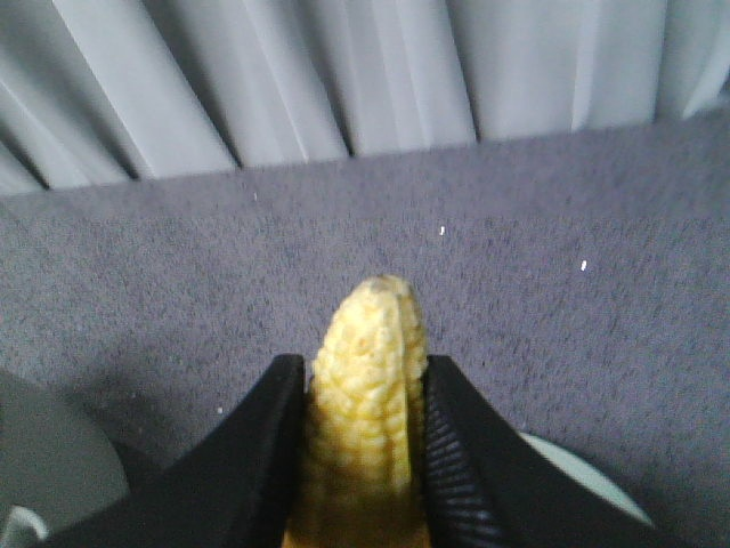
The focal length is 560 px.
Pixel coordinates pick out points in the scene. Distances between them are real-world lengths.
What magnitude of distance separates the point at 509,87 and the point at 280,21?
20.1 centimetres

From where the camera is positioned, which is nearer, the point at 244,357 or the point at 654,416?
the point at 654,416

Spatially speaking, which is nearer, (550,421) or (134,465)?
(550,421)

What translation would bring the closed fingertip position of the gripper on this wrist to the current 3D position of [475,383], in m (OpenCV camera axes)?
(0.074, 0.054, 0.264)

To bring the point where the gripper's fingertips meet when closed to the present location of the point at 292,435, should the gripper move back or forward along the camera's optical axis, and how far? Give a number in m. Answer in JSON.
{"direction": "back", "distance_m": 0.024}

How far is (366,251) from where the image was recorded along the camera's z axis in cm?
49.2

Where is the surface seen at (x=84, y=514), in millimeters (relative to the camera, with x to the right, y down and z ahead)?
(-147, 134, 300)

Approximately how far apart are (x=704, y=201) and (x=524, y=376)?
20.7cm

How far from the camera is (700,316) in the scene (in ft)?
1.238

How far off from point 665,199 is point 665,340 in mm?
135

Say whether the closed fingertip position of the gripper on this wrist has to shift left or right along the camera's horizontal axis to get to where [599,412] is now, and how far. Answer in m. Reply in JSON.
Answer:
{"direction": "right", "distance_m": 0.143}

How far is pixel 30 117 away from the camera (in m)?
0.562

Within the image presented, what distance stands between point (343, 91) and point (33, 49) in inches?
11.24

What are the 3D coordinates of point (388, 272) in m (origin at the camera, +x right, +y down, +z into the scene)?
(0.019, 0.012, 0.476)

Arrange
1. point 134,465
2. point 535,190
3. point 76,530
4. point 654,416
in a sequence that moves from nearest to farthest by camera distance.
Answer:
1. point 76,530
2. point 654,416
3. point 134,465
4. point 535,190

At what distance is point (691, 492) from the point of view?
1.005 feet

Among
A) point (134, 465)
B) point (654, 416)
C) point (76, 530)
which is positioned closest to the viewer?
point (76, 530)

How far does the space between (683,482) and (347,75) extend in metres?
0.395

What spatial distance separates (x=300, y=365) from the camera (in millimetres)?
110

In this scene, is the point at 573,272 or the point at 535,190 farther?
the point at 535,190

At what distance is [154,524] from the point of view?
0.200 feet

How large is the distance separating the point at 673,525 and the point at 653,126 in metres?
0.337

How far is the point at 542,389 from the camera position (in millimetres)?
369

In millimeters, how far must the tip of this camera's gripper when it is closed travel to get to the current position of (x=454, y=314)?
313

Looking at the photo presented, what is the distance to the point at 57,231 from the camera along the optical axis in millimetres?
634

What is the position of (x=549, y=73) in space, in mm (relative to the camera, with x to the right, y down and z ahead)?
(154, -155, 479)

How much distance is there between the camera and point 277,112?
549 mm
